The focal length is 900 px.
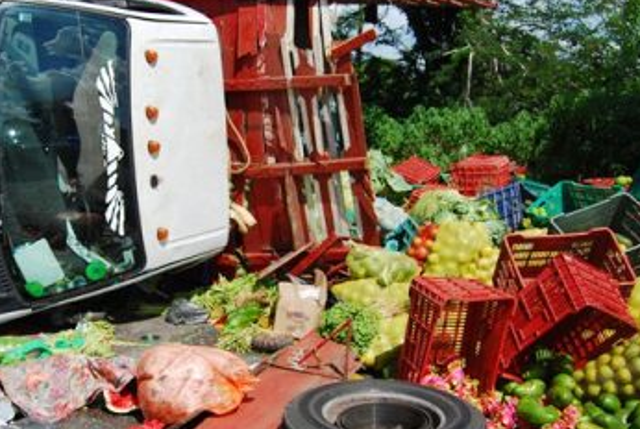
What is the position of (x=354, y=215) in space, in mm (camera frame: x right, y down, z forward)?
(286, 8, 7729)

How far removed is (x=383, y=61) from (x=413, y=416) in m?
14.2

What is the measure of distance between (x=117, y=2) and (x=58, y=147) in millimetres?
1460

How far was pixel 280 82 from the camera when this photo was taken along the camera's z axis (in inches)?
283

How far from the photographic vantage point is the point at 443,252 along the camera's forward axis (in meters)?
7.08

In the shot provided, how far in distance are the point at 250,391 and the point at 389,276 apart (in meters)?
2.05

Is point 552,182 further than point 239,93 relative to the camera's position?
Yes

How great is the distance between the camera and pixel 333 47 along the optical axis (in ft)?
24.6

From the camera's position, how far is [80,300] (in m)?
6.14

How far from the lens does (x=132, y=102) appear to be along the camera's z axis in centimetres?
604

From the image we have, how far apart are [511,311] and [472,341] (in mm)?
280

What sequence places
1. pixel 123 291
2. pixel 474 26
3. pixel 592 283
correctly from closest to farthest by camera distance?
pixel 592 283
pixel 123 291
pixel 474 26

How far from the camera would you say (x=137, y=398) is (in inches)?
194

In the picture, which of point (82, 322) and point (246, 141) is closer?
point (82, 322)

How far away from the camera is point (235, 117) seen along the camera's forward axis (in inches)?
287

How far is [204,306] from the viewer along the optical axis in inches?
271

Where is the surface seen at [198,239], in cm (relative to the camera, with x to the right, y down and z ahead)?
(-91, 19, 668)

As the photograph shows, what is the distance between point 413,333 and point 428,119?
29.1ft

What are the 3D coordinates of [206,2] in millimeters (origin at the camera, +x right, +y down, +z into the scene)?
(-941, -1754, 7364)

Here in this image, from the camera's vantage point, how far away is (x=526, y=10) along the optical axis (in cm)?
1632

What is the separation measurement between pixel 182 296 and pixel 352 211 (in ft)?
5.40

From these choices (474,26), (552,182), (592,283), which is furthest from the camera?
(474,26)
